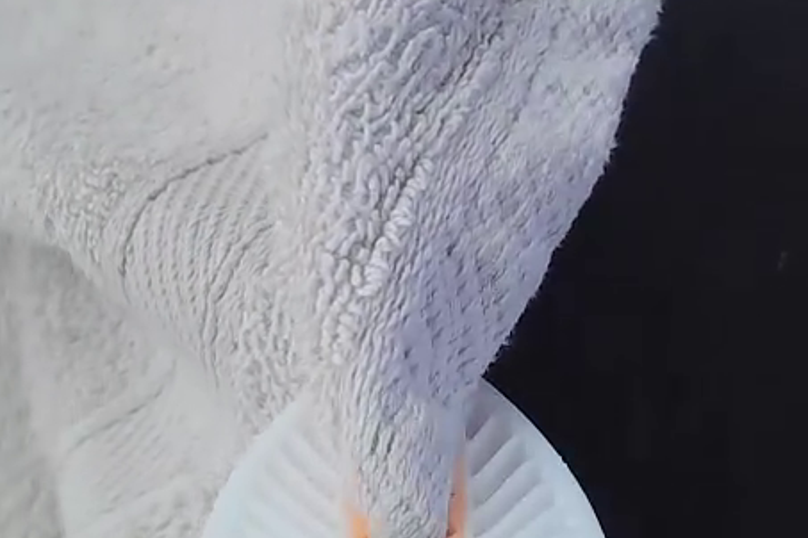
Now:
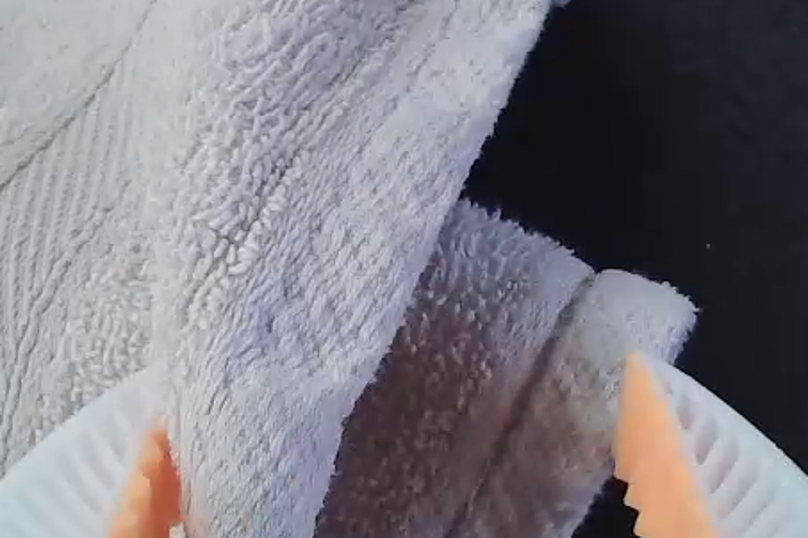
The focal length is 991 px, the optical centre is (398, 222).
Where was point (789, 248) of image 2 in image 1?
out of view
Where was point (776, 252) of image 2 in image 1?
out of view
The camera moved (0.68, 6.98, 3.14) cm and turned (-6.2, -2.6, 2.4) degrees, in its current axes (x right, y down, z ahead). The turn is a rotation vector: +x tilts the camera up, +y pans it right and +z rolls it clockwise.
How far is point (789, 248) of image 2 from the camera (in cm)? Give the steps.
In image 1: out of view, so can't triangulate
Estimated depth ≈ 14.5 cm
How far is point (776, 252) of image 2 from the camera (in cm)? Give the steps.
In image 1: out of view, so can't triangulate
Estimated depth ≈ 14.6 cm
